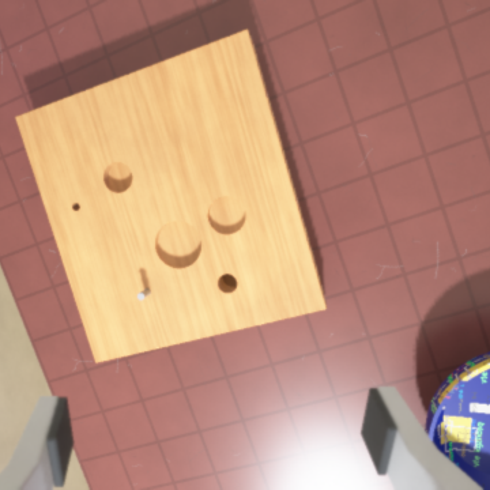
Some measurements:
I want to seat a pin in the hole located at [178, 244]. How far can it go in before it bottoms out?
0.7 centimetres
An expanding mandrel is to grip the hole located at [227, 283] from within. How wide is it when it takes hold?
1.3 centimetres
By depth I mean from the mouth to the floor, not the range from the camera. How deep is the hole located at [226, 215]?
0.5 centimetres
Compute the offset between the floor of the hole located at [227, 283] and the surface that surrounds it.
2.0 centimetres
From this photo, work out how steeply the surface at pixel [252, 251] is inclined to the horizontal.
0 deg
